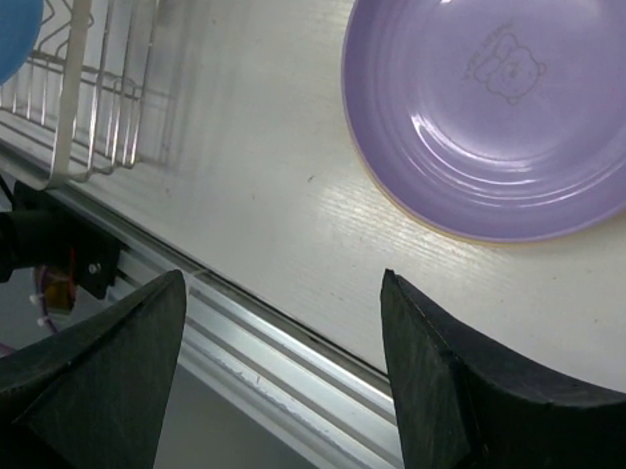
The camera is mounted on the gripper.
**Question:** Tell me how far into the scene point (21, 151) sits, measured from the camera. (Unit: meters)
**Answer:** 0.624 meters

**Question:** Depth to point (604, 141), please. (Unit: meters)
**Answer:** 0.266 meters

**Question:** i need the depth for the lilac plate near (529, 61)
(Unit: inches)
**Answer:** 11.2 inches

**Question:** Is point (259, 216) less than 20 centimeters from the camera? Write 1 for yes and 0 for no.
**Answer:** 0

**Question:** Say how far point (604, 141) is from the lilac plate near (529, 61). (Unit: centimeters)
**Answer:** 5.9 centimeters

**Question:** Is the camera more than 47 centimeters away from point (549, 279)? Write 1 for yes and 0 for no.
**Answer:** 0

